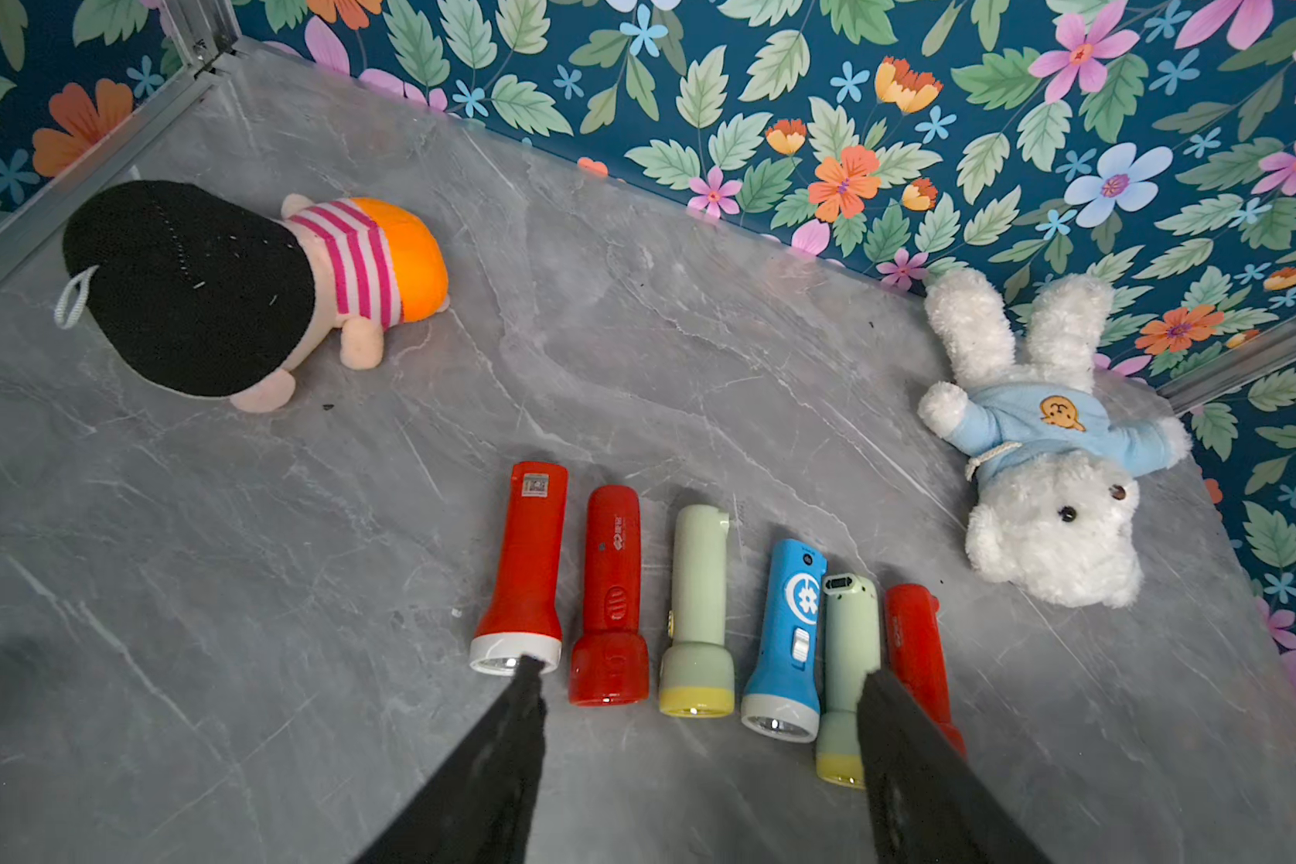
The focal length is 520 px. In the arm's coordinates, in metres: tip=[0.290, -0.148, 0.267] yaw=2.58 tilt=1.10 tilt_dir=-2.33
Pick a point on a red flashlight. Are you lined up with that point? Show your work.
Red flashlight: at (610, 653)
Where the gripper would land, going straight down: (547, 751)
Offset right in the image ≈ 0.021 m
Offset up in the image ≈ 0.042 m
Image right, in the arm's axes = (cos(yaw), sin(yaw)) = (cos(2.58), sin(2.58)) = (-0.846, 0.533)
Image up, in the arm's axes = (-sin(yaw), cos(yaw)) = (-0.533, -0.846)
Move = offset right × image right + offset up × image up = 0.021 × (-0.846, 0.533) + 0.042 × (-0.533, -0.846) = (-0.040, -0.024) m
New position = tip + move = (0.290, -0.148) + (-0.040, -0.024) = (0.250, -0.172) m
Distance to move = √((-0.040)² + (-0.024)²) = 0.047 m
Lined up (within 0.02 m)? 0.047 ≥ 0.02, so no
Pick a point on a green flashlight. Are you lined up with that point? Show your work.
Green flashlight: at (853, 614)
Where the gripper would land, going straight down: (547, 751)
Offset right in the image ≈ 0.190 m
Offset up in the image ≈ 0.077 m
Image right, in the arm's axes = (cos(yaw), sin(yaw)) = (cos(2.58), sin(2.58)) = (-0.846, 0.533)
Image up, in the arm's axes = (-sin(yaw), cos(yaw)) = (-0.533, -0.846)
Move = offset right × image right + offset up × image up = 0.190 × (-0.846, 0.533) + 0.077 × (-0.533, -0.846) = (-0.202, 0.036) m
New position = tip + move = (0.290, -0.148) + (-0.202, 0.036) = (0.088, -0.112) m
Distance to move = √((-0.202)² + 0.036²) = 0.205 m
Lined up (within 0.02 m)? 0.205 ≥ 0.02, so no
